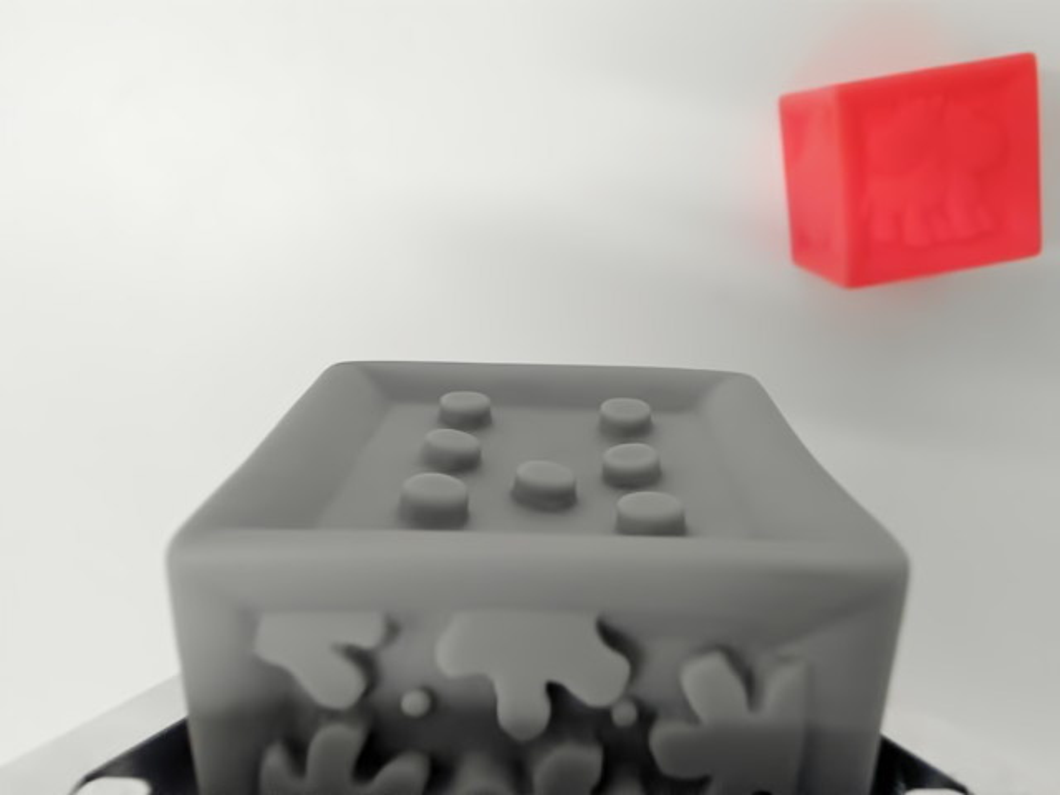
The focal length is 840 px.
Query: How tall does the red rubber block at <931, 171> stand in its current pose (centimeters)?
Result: about 5.3 centimeters
